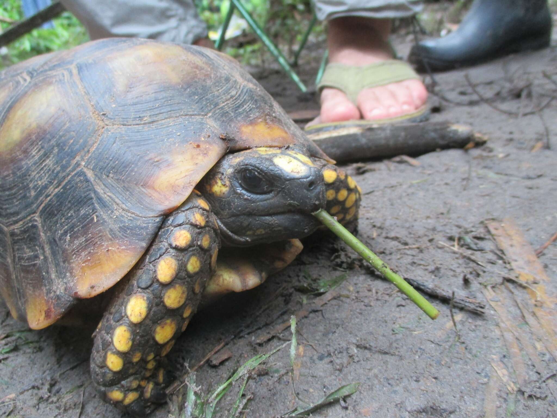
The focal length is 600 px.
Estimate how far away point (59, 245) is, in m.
0.332
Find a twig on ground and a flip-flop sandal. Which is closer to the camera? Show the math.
Twig on ground: at (220, 346), depth ≈ 35.5 cm
Flip-flop sandal: at (366, 80), depth ≈ 60.2 cm
Compare the depths: 35.5 < 60.2
Closer: twig on ground
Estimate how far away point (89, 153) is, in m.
0.337
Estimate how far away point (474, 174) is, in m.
0.490
